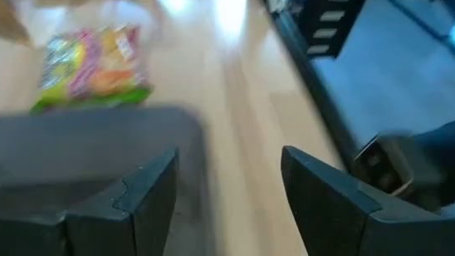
* **end effector tip to the green-and-pink packet @ 94,69 distance (millimetres):** 221
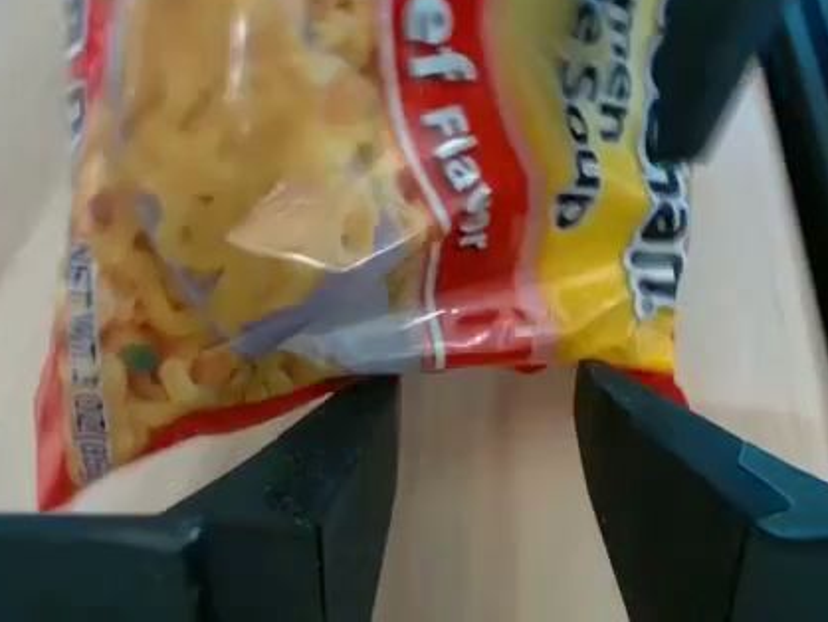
* **end effector tip to the beef-flavour packet @ 282,207 distance (millimetres):** 47
